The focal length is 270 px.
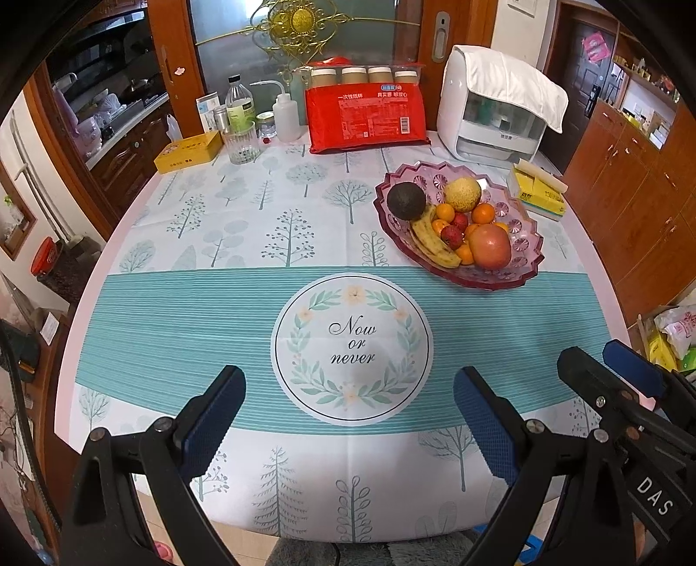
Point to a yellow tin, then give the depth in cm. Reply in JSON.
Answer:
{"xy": [187, 153], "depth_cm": 53.2}

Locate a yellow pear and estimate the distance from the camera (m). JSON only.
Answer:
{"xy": [462, 194], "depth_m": 0.373}

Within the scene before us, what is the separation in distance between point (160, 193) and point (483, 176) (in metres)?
0.72

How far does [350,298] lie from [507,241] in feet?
0.78

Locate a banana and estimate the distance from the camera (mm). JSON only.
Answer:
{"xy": [433, 244], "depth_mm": 355}

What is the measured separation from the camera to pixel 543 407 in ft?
0.90

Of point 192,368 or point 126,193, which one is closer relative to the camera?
point 192,368

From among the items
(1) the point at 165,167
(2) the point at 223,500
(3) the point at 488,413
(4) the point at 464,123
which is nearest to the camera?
(3) the point at 488,413

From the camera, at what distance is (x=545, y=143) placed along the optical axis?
2109mm

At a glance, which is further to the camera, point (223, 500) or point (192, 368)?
point (192, 368)

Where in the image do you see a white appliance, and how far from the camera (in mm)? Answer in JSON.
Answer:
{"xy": [496, 109], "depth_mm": 422}

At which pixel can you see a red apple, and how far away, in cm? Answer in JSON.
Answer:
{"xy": [490, 246], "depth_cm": 32.8}

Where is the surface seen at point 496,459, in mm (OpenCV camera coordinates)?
(50, 55, 66)

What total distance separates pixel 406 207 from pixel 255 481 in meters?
0.39

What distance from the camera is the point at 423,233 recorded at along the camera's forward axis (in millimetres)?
365

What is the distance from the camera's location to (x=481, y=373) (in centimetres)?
30.5

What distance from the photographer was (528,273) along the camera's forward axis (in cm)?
30.2

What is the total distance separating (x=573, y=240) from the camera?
0.44 meters

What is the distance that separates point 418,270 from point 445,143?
409 mm

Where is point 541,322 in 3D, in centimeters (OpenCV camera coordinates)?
(30.8, 4.4, 33.9)

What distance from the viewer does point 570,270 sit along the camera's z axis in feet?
1.29

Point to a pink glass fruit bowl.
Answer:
(524, 237)

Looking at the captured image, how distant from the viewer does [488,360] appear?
0.31 m
